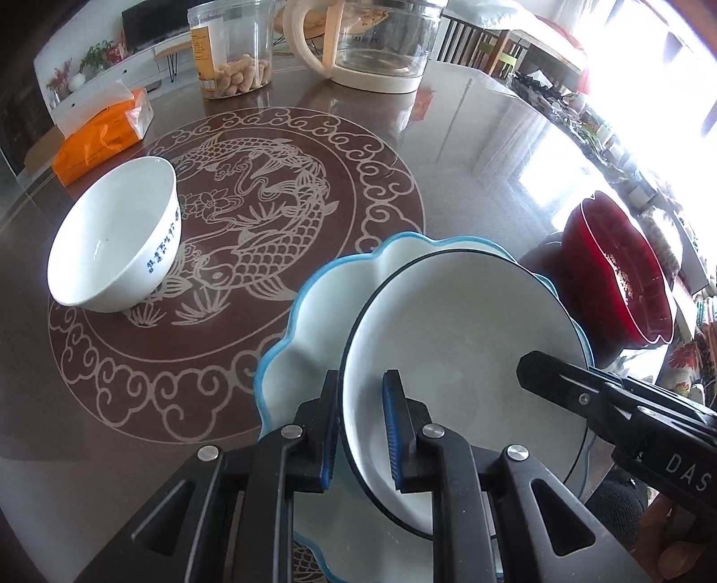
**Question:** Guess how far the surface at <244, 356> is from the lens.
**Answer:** 0.147 m

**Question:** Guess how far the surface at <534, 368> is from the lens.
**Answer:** 0.112 m

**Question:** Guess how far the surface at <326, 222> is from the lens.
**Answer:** 0.190 m

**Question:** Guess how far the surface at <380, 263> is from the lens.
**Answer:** 0.125 m

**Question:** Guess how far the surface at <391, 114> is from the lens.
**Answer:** 0.269 m

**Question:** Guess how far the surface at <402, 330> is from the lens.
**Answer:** 0.113 m

